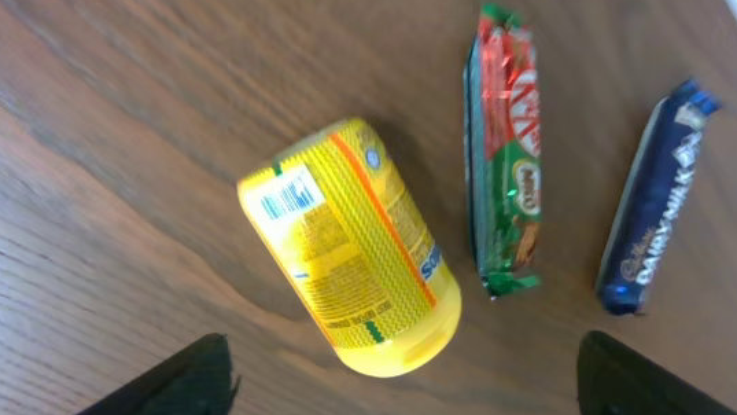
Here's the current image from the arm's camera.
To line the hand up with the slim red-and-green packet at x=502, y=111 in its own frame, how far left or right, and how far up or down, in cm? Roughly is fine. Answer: Right 5 centimetres, up 2 centimetres
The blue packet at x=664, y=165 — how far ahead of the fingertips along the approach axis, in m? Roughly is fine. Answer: 0.18 metres
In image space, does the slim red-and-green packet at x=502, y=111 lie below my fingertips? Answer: No
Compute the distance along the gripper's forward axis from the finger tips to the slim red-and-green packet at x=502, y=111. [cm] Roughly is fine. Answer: 14 centimetres
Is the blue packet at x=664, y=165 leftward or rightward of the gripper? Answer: Right
